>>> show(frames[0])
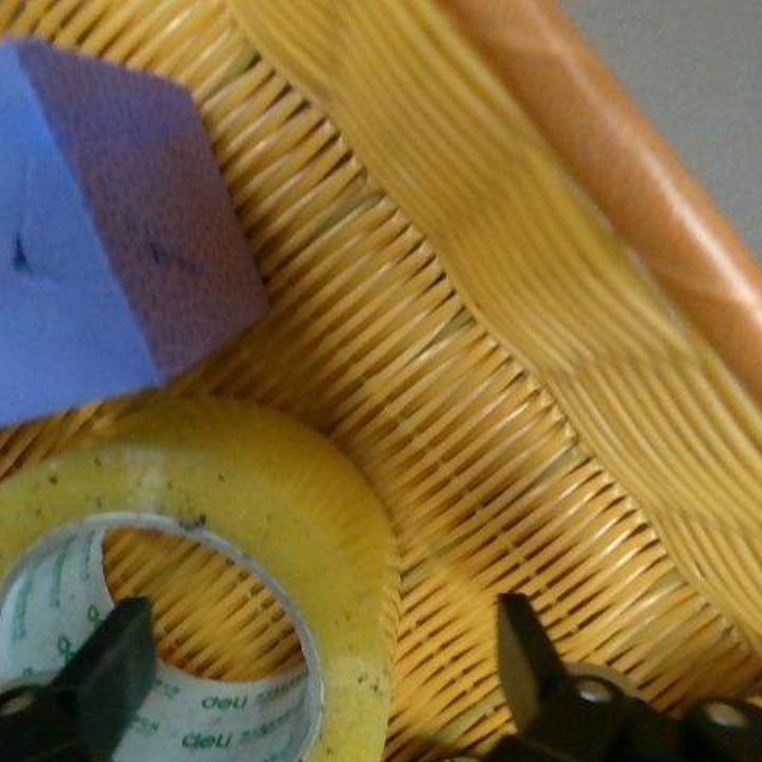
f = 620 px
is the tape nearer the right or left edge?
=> left
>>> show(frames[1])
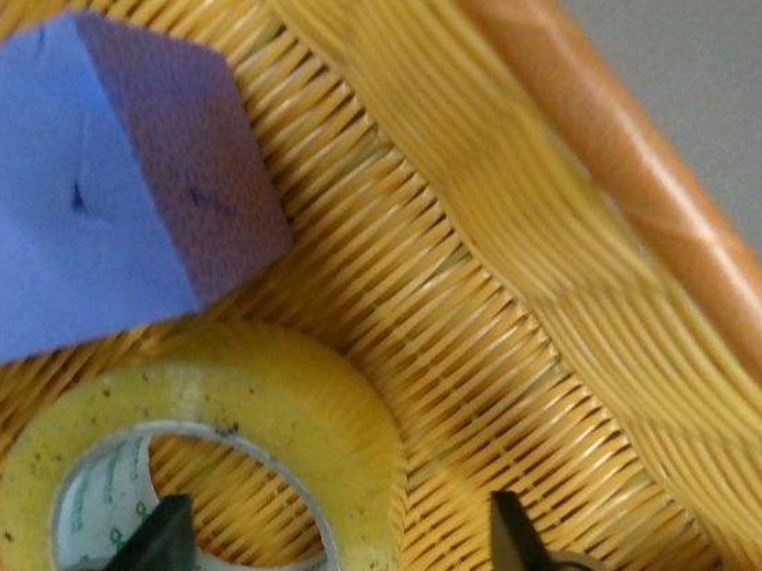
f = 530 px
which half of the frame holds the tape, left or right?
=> left
